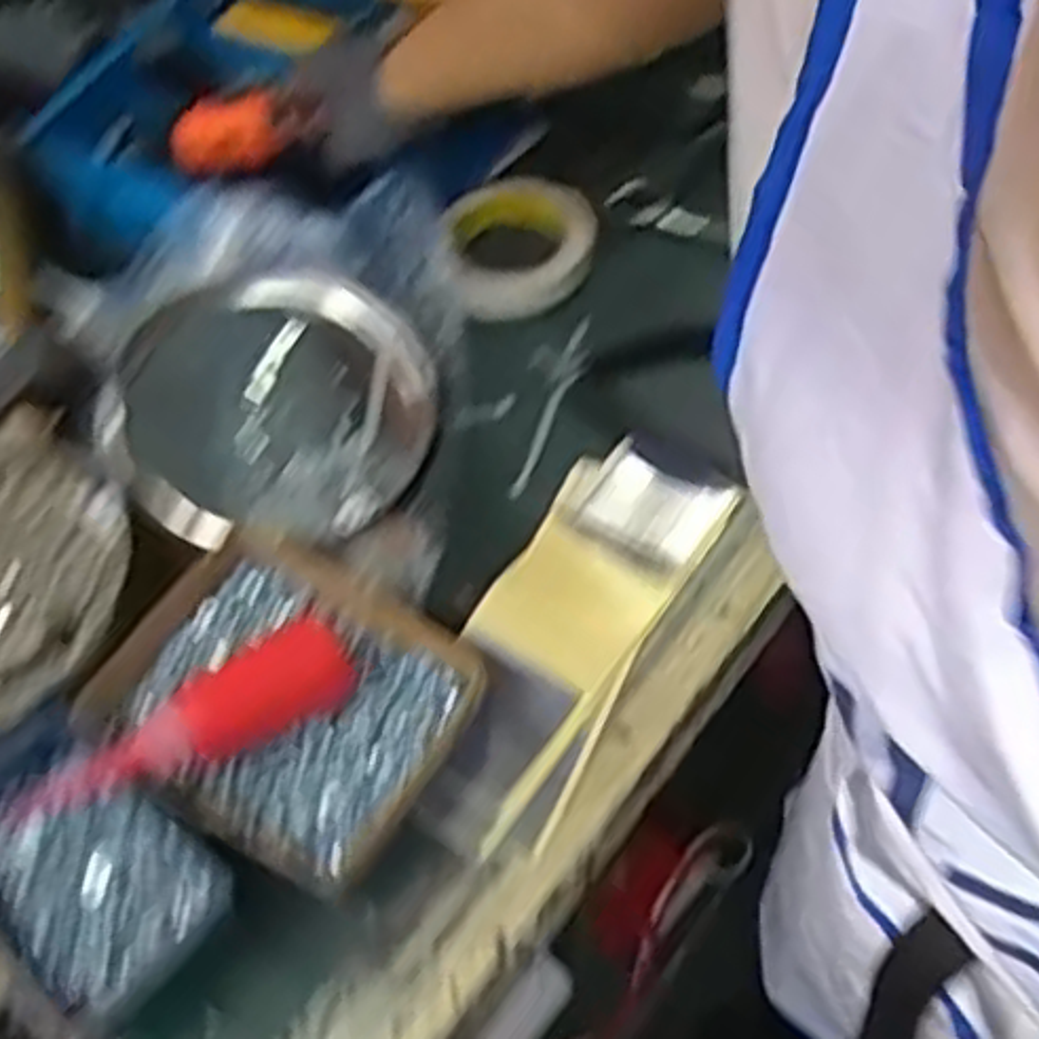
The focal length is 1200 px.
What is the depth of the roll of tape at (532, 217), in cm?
82.4
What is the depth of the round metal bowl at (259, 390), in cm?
73.1
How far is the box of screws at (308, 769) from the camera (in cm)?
62.7
